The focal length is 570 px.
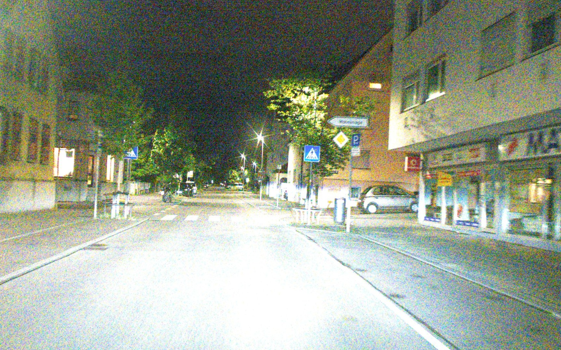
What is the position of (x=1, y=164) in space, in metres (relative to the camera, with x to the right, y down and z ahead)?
(-9.94, -0.36, 19.97)

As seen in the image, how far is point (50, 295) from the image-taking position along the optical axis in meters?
7.50

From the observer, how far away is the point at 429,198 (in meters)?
24.3

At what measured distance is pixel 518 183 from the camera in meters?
17.0

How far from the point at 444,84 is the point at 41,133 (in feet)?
54.9

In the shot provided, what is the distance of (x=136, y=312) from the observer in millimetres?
6610

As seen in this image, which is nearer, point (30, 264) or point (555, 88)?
point (30, 264)

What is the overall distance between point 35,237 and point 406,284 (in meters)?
9.36

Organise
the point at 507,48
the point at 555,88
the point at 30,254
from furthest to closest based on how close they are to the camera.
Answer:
the point at 507,48 → the point at 555,88 → the point at 30,254

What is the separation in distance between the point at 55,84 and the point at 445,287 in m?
22.5

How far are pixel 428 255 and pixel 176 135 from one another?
1399 inches

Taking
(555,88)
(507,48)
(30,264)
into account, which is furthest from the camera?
(507,48)

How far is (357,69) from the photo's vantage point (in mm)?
39603

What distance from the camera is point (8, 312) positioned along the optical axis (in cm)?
651

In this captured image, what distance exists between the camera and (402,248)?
1442 centimetres

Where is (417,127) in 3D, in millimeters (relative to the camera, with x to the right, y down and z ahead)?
(5108, -1675, 21259)

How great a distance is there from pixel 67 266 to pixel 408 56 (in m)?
16.6

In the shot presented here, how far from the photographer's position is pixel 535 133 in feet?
51.6

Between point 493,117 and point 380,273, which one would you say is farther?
point 493,117

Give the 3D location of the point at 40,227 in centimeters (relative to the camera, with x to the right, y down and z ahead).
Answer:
(-706, 146, 1643)

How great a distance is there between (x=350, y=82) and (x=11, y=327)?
116ft

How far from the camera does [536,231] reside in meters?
16.7
